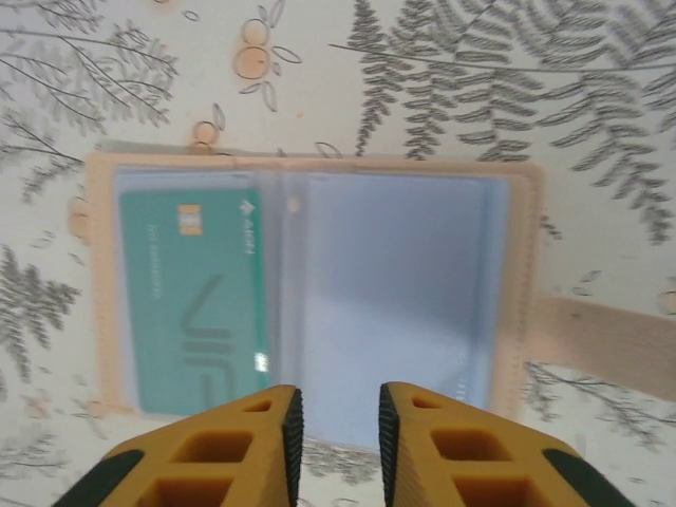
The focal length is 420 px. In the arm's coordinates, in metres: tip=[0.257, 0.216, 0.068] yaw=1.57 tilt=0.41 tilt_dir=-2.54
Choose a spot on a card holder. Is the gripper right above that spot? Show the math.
Card holder: pixel (397, 266)
Going straight down, the gripper lands at: (376, 335)
Offset right in the image ≈ 0.007 m
Offset up in the image ≈ 0.023 m
Image right, in the arm's axes = (cos(yaw), sin(yaw)) = (cos(1.57), sin(1.57)) = (0.001, 1.000)
Image up, in the arm's axes = (-sin(yaw), cos(yaw)) = (-1.000, 0.001)
Move = offset right × image right + offset up × image up = 0.007 × (0.001, 1.000) + 0.023 × (-1.000, 0.001) = (-0.023, 0.007) m
Target = tip + move = (0.257, 0.216) + (-0.023, 0.007) = (0.234, 0.223) m
Distance to move = √((-0.023)² + 0.007²) = 0.024 m
Lined up (within 0.02 m)? 0.024 ≥ 0.02, so no
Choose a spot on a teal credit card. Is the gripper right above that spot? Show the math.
Teal credit card: pixel (191, 242)
Going straight down, the gripper lands at: (376, 335)
Offset right in the image ≈ -0.067 m
Offset up in the image ≈ 0.031 m
Image right, in the arm's axes = (cos(yaw), sin(yaw)) = (cos(1.57), sin(1.57)) = (0.001, 1.000)
Image up, in the arm's axes = (-sin(yaw), cos(yaw)) = (-1.000, 0.001)
Move = offset right × image right + offset up × image up = -0.067 × (0.001, 1.000) + 0.031 × (-1.000, 0.001) = (-0.031, -0.067) m
Target = tip + move = (0.257, 0.216) + (-0.031, -0.067) = (0.226, 0.149) m
Distance to move = √((-0.031)² + (-0.067)²) = 0.074 m
Lined up (within 0.02 m)? 0.074 ≥ 0.02, so no
